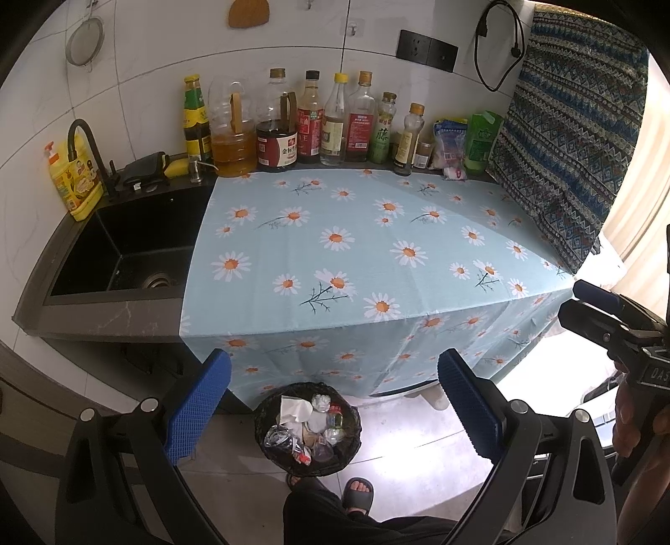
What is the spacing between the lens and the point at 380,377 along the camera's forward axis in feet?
1.951

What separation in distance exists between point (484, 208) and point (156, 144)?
92.5 cm

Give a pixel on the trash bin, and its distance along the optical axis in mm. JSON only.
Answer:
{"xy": [307, 427], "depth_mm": 609}

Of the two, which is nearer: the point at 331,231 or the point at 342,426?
the point at 331,231

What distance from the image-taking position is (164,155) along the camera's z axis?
532 mm

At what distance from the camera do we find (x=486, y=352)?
2.245 ft

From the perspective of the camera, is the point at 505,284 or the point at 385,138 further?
the point at 385,138

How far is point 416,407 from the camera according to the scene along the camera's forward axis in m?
1.094

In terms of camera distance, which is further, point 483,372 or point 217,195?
point 483,372

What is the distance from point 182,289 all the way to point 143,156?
1.719 ft

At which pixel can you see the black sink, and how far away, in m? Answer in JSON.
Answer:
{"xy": [125, 251], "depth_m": 0.605}

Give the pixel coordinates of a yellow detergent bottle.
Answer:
(73, 180)

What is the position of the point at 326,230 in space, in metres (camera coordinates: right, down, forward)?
(-0.018, -0.091, 0.465)

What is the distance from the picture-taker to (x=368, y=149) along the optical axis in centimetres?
63.1

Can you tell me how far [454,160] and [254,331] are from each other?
687mm

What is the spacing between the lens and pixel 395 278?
0.411m

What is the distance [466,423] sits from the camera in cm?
7.7

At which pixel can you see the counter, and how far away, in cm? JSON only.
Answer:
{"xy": [377, 251], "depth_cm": 44.4}

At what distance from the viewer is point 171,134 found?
51.7cm

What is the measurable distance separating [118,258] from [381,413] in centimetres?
121.5

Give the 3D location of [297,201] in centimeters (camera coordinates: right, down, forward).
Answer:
(-8.1, -16.3, 51.5)
